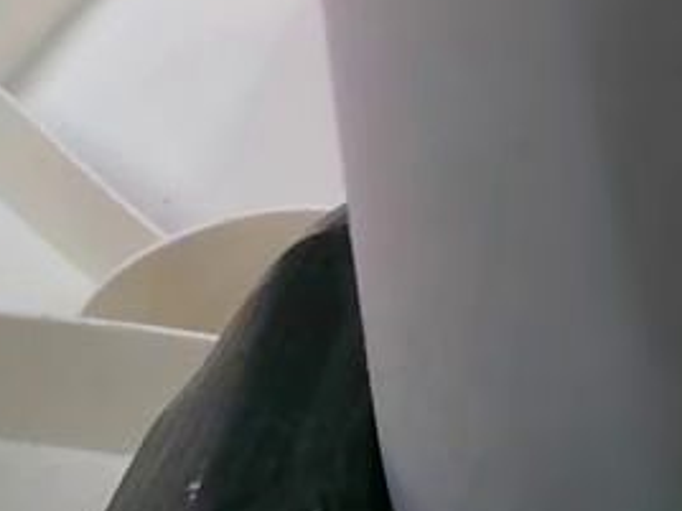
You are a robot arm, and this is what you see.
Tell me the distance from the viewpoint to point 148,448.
Depth: 2.6 inches.
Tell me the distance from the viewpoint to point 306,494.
Depth: 2.3 inches.
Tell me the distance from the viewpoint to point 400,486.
Depth: 2.5 inches.
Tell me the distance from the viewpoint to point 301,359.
Depth: 2.5 inches.
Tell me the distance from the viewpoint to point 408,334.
Depth: 2.2 inches.
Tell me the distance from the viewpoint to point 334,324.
Depth: 2.6 inches.
